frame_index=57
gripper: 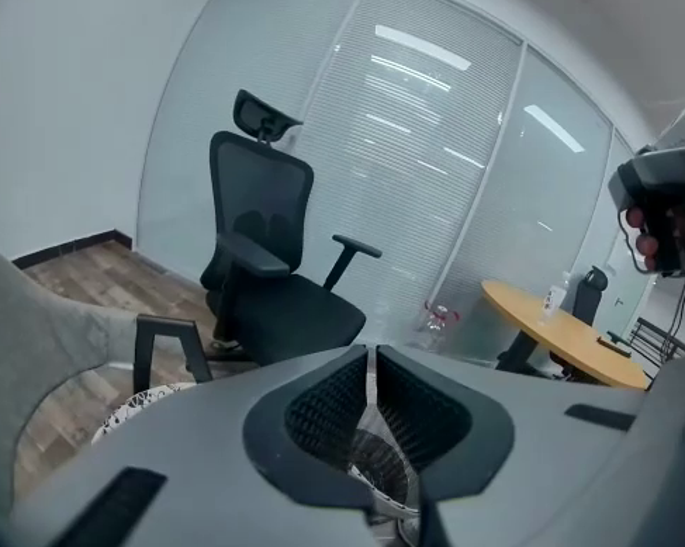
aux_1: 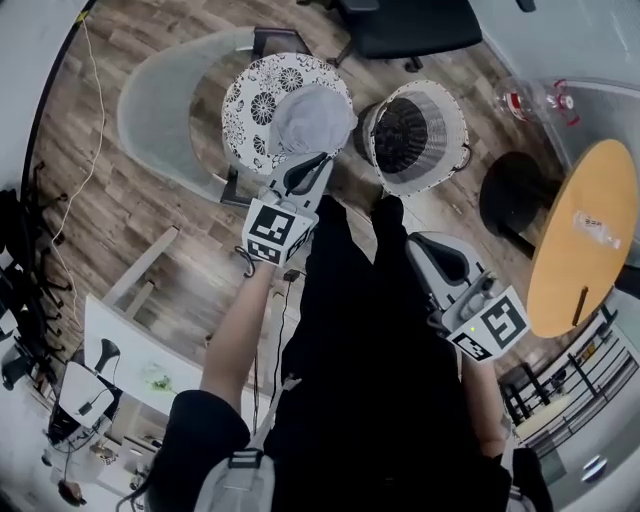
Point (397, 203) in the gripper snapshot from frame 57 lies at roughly 44.2 inches from the camera.
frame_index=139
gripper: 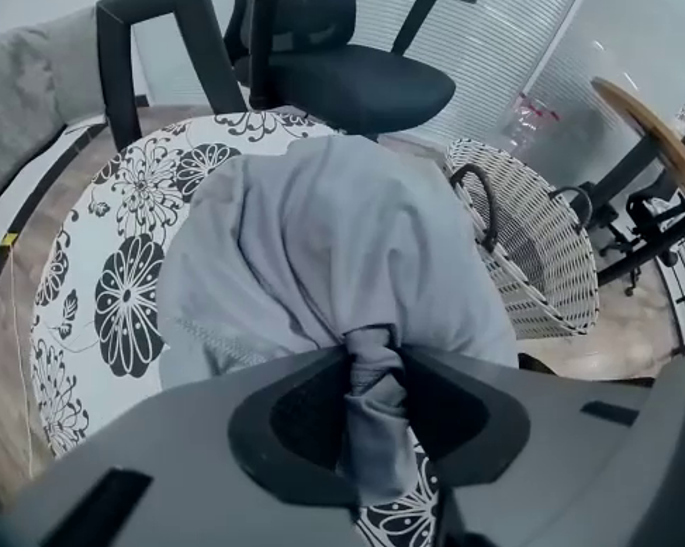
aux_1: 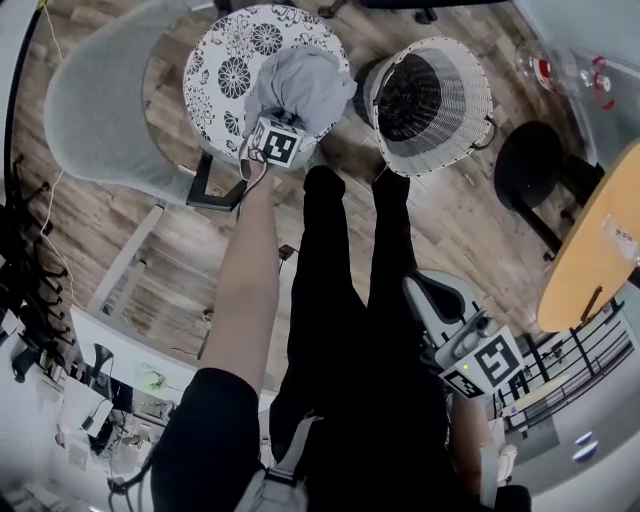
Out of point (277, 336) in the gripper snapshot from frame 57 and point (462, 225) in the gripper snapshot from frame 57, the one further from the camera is point (462, 225) in the gripper snapshot from frame 57.
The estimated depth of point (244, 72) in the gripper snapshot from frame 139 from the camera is 14.4 inches.
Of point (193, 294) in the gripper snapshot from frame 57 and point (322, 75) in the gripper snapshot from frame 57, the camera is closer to point (322, 75) in the gripper snapshot from frame 57.
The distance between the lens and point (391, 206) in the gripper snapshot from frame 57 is 44.5 inches.
